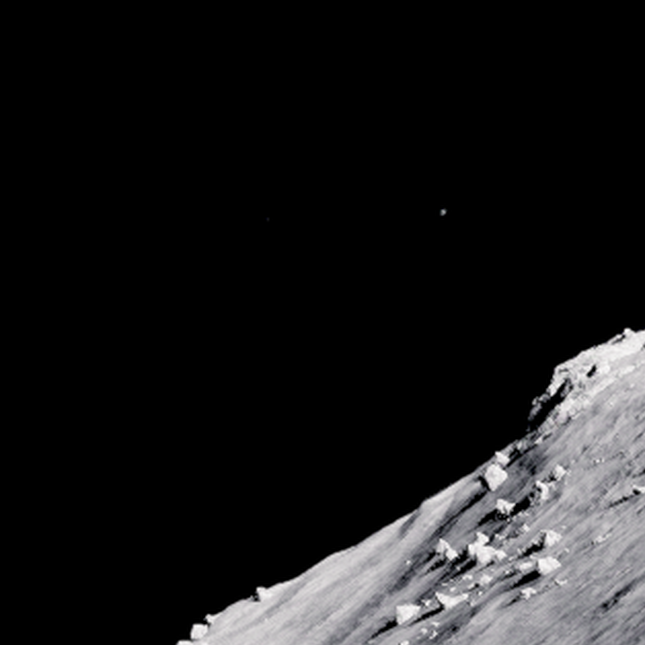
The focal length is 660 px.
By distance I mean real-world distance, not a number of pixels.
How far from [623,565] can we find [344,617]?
200ft

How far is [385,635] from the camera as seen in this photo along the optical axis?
3789 centimetres

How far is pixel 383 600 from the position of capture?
205 feet

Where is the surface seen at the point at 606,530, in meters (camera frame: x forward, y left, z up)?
(27.09, -12.93, -9.49)

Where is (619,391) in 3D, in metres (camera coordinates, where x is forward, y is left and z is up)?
(72.98, -35.14, -8.33)

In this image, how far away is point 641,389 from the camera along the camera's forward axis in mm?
66845

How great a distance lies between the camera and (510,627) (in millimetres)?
20088

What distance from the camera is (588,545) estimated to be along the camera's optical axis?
26.4 meters

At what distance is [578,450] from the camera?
197ft

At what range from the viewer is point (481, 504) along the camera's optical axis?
74.6 m

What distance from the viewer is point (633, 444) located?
47000 mm

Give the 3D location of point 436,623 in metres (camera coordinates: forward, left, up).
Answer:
(29.60, -5.57, -14.82)

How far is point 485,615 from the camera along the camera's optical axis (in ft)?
81.3
